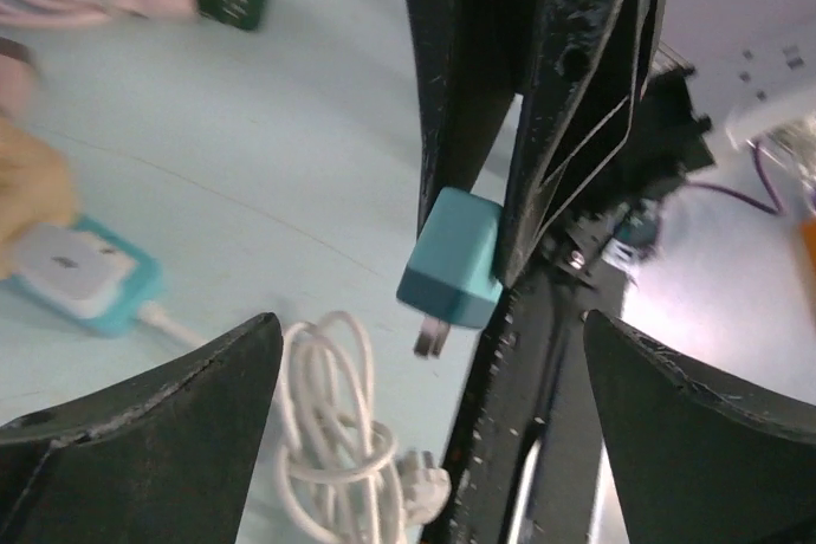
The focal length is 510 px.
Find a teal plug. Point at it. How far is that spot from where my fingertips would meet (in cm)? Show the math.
Where the fingertips would meet: at (432, 321), depth ≈ 14.9 cm
Teal plug: at (449, 286), depth ≈ 16.9 cm
Forward = object depth − fingertip depth = 16.9 − 14.9 = 2.0 cm
Right of the fingertips ≈ 0.5 cm
Down from the fingertips ≈ -0.9 cm
Straight-line distance = √(forward² + right² + down²) = √(2.0² + 0.5² + (-0.9)²) = 2.2 cm
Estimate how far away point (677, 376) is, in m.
0.094
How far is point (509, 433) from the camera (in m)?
0.396
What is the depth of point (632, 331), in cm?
12.2
